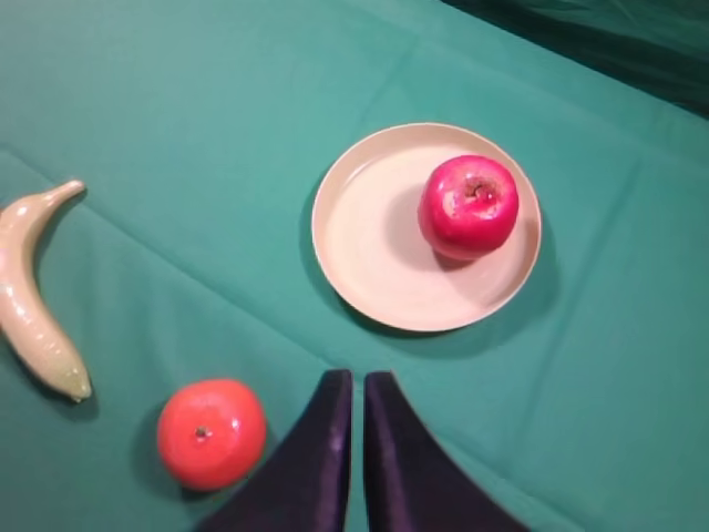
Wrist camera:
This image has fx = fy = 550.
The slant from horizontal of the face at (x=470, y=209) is 7 deg.
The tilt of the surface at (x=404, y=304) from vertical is 83 deg.
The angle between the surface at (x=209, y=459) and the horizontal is 23 deg.
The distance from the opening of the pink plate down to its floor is 1.6 centimeters.
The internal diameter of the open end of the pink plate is 17.7 centimeters.
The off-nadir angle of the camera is 19 deg.
